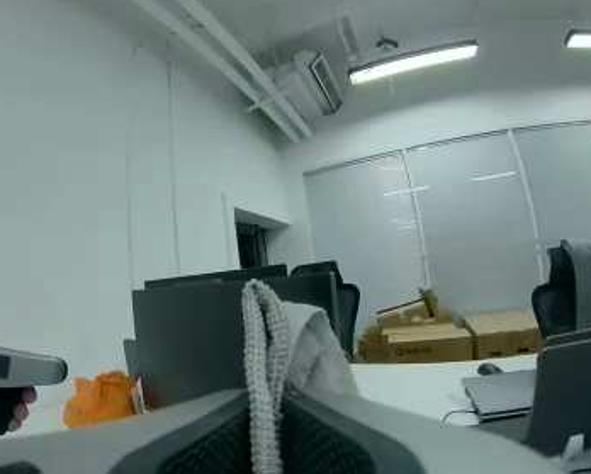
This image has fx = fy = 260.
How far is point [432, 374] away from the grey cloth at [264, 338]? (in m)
1.026 meters

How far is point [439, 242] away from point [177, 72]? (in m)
2.785 meters

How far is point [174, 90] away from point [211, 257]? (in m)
1.252 meters

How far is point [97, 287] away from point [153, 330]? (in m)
0.713 meters

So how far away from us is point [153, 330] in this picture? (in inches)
20.1 inches

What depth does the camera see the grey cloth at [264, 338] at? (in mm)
95 millimeters

